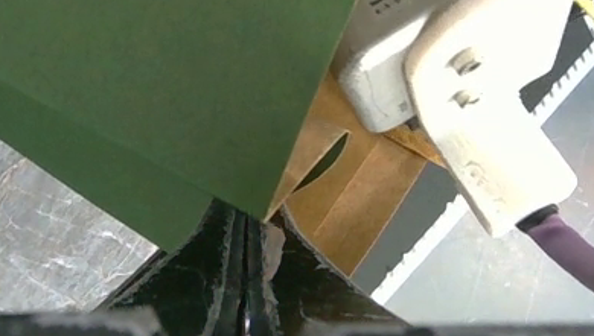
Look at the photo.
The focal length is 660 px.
camera to the point at <454, 154> distance pls

Close to 14 cm.

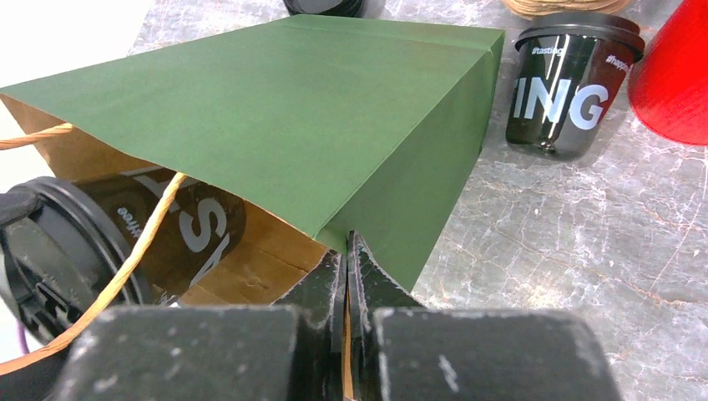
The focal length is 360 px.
camera to the point at <525, 72> distance pls

Close to 29 cm.

